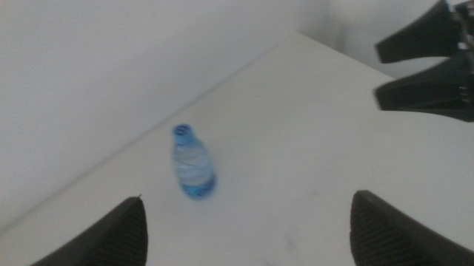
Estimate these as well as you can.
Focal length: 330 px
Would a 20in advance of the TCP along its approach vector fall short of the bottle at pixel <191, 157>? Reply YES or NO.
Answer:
NO
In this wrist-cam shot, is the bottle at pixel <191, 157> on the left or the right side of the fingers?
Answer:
left
